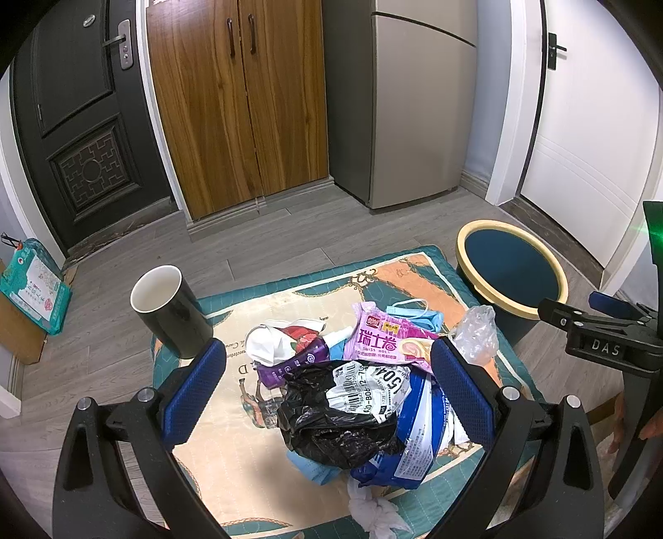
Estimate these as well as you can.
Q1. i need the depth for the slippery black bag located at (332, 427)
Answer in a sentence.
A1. In this image, the depth of the slippery black bag located at (332, 427) is roughly 16.8 centimetres.

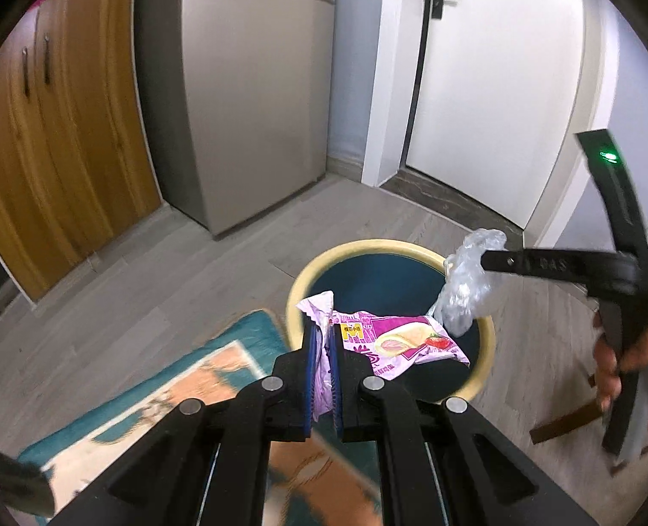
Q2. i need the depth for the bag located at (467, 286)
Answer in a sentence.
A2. In this image, the depth of the bag located at (467, 286) is roughly 21.4 centimetres.

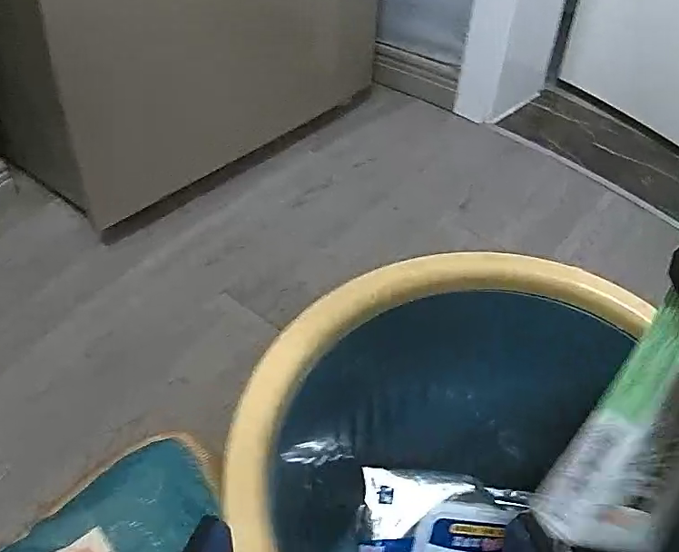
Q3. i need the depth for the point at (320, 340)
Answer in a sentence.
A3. In this image, the depth of the point at (320, 340) is roughly 26.0 centimetres.

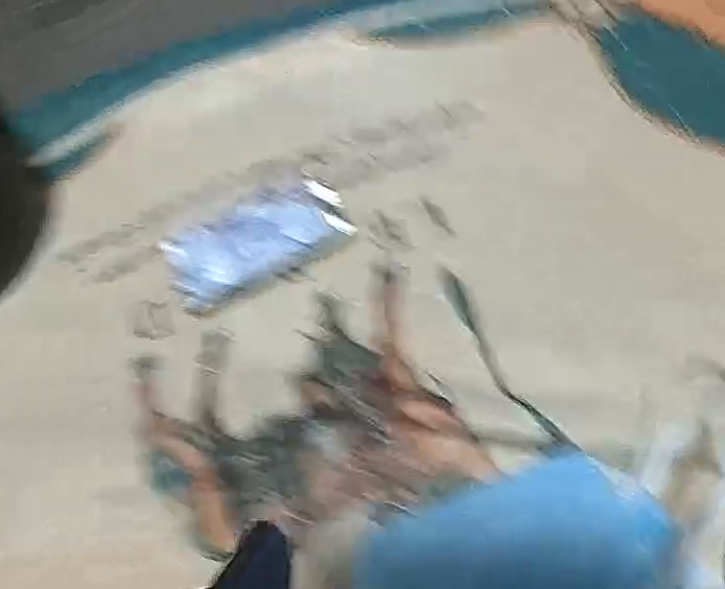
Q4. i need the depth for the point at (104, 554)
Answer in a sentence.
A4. In this image, the depth of the point at (104, 554) is roughly 17.2 centimetres.

